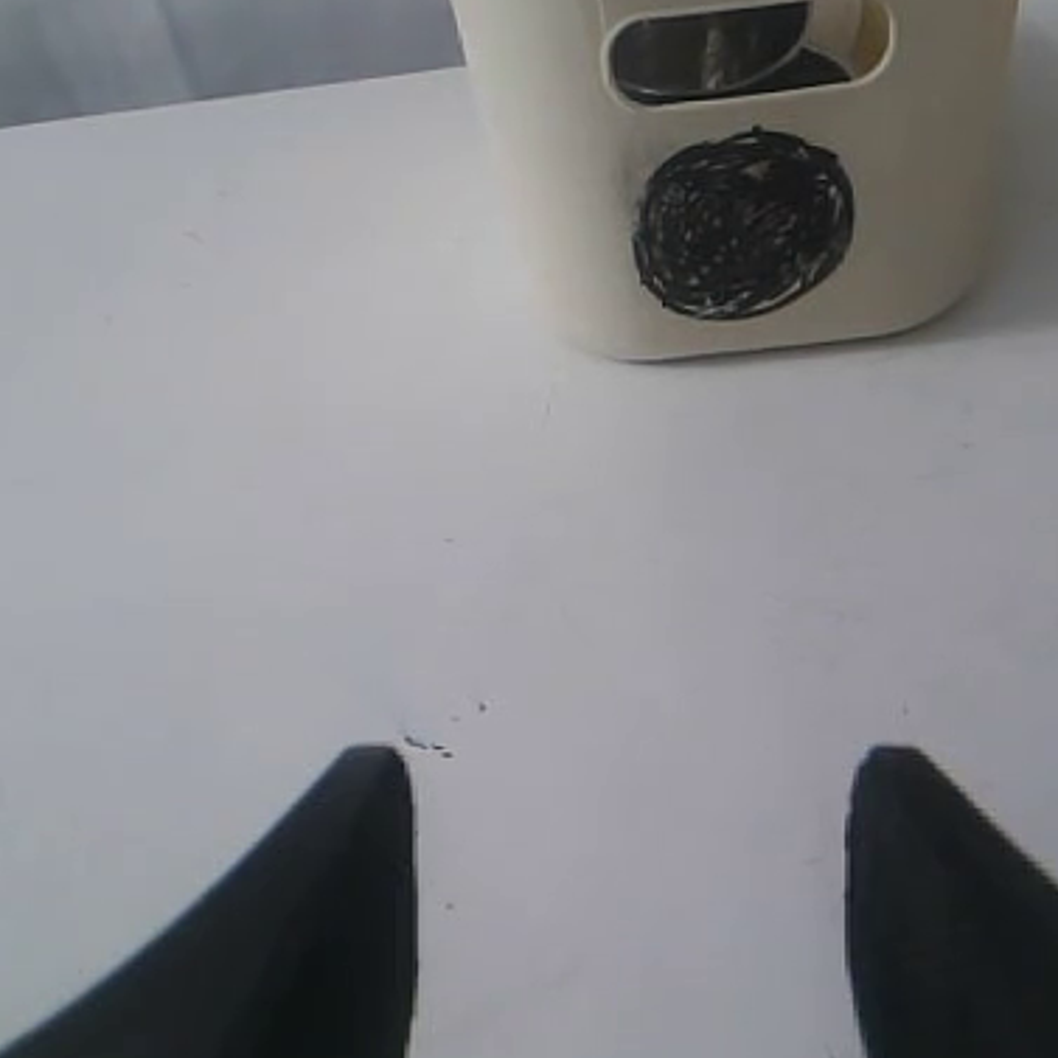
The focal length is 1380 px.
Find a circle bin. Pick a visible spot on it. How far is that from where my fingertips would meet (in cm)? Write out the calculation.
Where the fingertips would meet: at (632, 844), depth ~ 12.0 cm
Circle bin: at (759, 214), depth ~ 40.6 cm
Ahead = object depth - fingertip depth = 40.6 - 12.0 = 28.6 cm
Right of the fingertips ~ 4.1 cm
Down from the fingertips ~ -10.9 cm
Total distance = sqrt(ahead**2 + right**2 + down**2) = sqrt(28.6**2 + 4.1**2 + (-10.9)**2) = 30.9 cm
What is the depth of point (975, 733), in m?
0.316
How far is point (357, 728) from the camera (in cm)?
33.7
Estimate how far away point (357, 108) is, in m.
0.673
